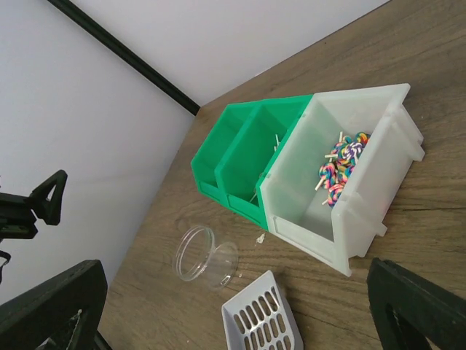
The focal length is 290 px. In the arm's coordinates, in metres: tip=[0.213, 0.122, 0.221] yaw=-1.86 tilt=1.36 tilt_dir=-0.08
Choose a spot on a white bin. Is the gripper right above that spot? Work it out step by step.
White bin: pixel (338, 233)
Going straight down, the gripper lands: below the image
Gap right in the image ≈ -0.017 m
Gap up in the image ≈ 0.106 m
Image right, in the arm's axes = (cos(yaw), sin(yaw)) = (cos(-1.86), sin(-1.86)) = (-0.285, -0.958)
Image up, in the arm's axes = (-sin(yaw), cos(yaw)) = (0.958, -0.285)
Move = gap right * image right + gap up * image up = -0.017 * (-0.285, -0.958) + 0.106 * (0.958, -0.285) = (0.106, -0.014) m
New position = tip + move = (0.213, 0.122) + (0.106, -0.014) = (0.319, 0.108) m
Distance to move = sqrt(0.106^2 + (-0.014)^2) = 0.107 m
Lined up (within 0.02 m)? 0.107 >= 0.02, so no
